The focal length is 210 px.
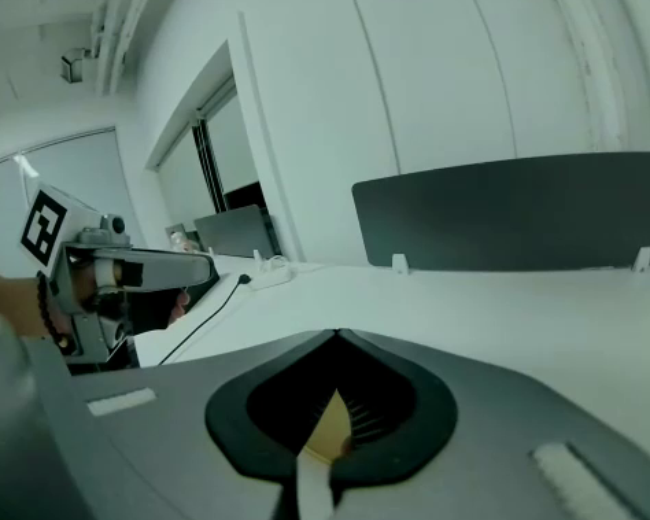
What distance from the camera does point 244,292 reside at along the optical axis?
0.673 metres

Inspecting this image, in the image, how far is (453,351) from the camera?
0.942 feet

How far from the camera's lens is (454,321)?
33.6 centimetres

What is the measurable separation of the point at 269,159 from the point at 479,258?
75.1 centimetres

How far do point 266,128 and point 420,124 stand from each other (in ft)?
1.845

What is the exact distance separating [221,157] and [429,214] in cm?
134.0

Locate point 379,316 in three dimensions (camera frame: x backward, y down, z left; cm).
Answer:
(-41.6, 11.7, -11.0)

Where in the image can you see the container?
[329, 431]

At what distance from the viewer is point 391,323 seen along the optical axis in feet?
1.279

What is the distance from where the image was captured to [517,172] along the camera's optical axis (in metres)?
0.267

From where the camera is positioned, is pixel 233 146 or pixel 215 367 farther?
pixel 233 146

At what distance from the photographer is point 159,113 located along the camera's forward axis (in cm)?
116.2

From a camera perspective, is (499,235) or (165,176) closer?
(499,235)

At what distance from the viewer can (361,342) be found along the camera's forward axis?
9.9 centimetres

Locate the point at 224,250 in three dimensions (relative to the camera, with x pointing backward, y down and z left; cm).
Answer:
(-112.1, -4.4, 57.3)

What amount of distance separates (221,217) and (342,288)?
0.759 meters

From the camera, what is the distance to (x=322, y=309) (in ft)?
1.613

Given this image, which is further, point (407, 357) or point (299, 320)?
point (299, 320)
